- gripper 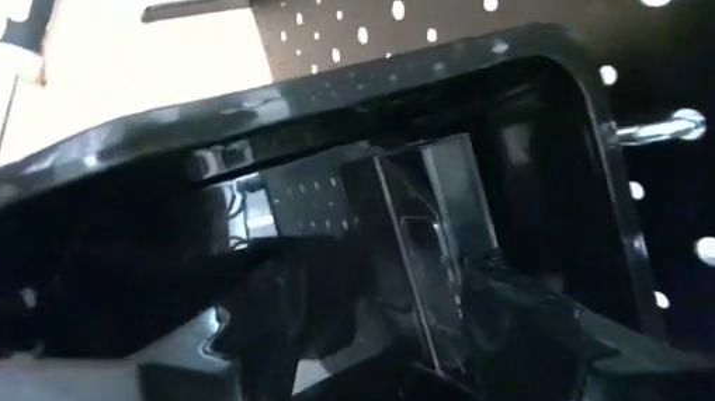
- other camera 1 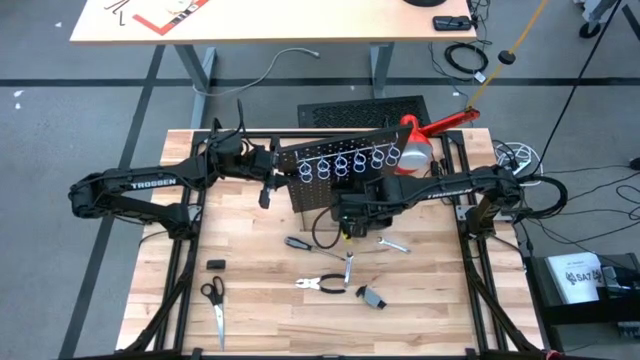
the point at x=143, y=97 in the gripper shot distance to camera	24.3 centimeters
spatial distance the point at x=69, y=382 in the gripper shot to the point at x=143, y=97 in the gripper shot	24.2 centimeters
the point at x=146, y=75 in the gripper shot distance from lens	24.3 centimeters
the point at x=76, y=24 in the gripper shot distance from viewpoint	22.8 centimeters
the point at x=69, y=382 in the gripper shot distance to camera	3.3 centimeters
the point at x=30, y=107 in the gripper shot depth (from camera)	22.1 centimeters
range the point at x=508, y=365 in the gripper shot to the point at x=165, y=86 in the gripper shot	23.3 centimeters
